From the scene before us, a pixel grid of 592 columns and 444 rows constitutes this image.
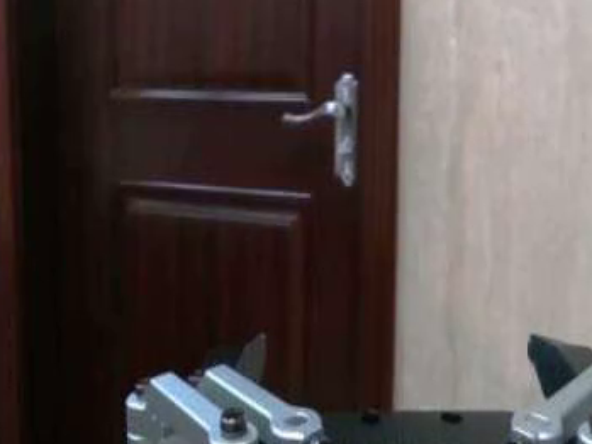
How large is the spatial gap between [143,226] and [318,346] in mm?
407

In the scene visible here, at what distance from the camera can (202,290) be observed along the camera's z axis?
3.762ft

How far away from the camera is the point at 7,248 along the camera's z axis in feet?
3.799

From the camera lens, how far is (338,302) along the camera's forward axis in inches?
40.80

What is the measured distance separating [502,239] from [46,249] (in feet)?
3.038

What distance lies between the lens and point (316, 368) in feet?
3.525

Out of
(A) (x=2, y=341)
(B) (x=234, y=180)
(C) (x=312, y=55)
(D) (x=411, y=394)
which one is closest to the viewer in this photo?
(D) (x=411, y=394)

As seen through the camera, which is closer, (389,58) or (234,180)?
(389,58)

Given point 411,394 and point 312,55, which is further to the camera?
point 312,55

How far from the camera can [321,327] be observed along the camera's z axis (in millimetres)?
1057

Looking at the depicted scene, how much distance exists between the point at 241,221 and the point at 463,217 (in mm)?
446

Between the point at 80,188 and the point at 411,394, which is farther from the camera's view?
the point at 80,188

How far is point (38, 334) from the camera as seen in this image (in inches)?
48.45

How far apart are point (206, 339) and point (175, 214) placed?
20.0 centimetres

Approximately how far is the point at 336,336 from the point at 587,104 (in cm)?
54.1

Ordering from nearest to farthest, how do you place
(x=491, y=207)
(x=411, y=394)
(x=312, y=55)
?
1. (x=491, y=207)
2. (x=411, y=394)
3. (x=312, y=55)

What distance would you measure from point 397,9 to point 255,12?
322mm

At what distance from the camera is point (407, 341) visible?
89.7 cm

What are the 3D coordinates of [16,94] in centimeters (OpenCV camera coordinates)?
(-53.5, -18.9, 112.7)

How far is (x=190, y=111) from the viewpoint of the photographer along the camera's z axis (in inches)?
43.48

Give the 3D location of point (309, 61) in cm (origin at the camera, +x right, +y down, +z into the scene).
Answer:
(2.6, -22.1, 99.6)

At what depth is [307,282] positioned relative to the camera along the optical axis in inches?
41.53

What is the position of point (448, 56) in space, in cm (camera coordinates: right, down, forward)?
(23.3, -19.0, 80.7)
